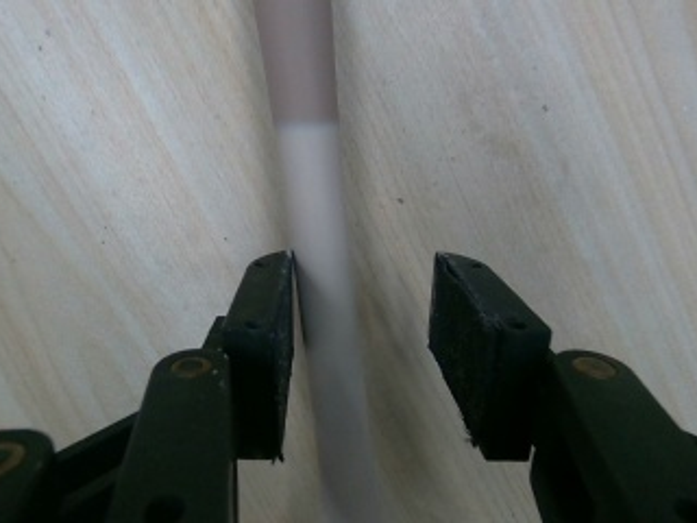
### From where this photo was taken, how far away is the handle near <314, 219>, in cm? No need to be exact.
9

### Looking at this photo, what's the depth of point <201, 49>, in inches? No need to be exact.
4

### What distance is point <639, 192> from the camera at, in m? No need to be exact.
0.12

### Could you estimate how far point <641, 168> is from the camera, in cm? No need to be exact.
12

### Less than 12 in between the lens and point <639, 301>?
Yes.

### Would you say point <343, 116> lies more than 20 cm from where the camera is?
No.

